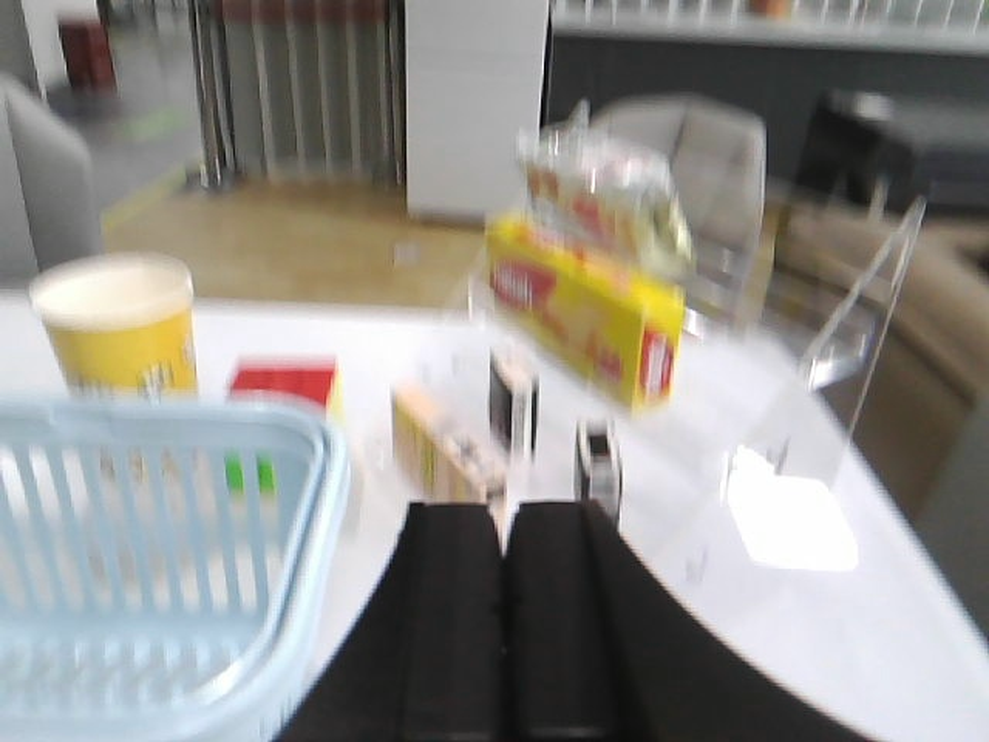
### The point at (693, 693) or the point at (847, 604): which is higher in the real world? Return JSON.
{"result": "point at (693, 693)"}

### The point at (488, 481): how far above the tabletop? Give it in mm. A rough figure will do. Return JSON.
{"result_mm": 88}

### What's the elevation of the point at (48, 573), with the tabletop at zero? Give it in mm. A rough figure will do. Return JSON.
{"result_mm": 58}

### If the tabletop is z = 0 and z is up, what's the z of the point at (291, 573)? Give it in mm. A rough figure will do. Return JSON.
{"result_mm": 178}

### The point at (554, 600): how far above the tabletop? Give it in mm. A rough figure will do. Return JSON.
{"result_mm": 370}

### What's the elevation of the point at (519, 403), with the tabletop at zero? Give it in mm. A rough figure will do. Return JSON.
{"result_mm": 131}

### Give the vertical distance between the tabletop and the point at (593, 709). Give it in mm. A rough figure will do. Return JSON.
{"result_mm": 373}

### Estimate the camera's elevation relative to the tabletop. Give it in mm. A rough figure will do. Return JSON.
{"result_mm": 438}

